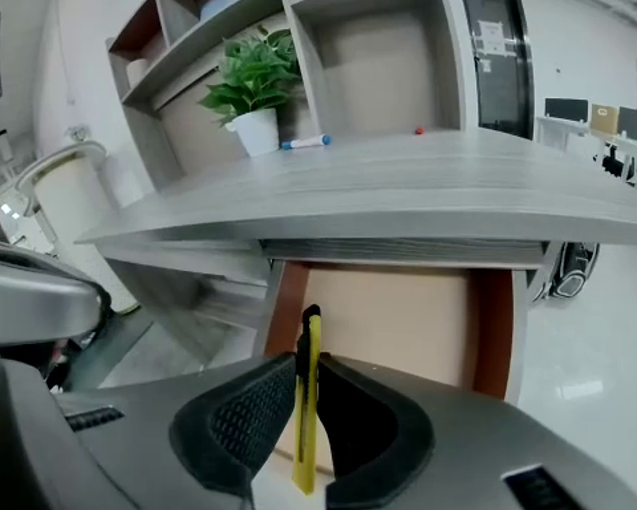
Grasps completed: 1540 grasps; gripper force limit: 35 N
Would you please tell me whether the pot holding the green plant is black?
No, it's white.
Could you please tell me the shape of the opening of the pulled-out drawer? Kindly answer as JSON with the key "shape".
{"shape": "rectangular"}
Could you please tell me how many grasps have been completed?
1540 grasps
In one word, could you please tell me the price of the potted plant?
Unknown
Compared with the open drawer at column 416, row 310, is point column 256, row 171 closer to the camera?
no
